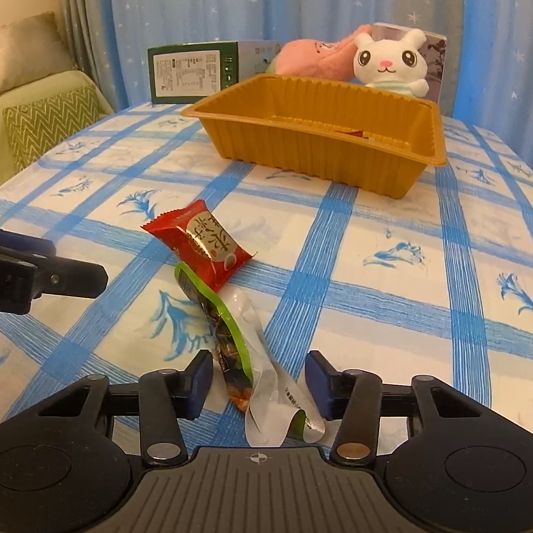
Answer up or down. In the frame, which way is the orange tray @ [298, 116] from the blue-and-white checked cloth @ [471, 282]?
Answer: Up.
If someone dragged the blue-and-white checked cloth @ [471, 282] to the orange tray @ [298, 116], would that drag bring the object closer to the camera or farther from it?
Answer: Farther.
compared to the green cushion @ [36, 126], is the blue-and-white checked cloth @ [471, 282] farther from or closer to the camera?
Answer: Closer.
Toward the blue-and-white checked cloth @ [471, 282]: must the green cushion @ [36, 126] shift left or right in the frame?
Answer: Right.
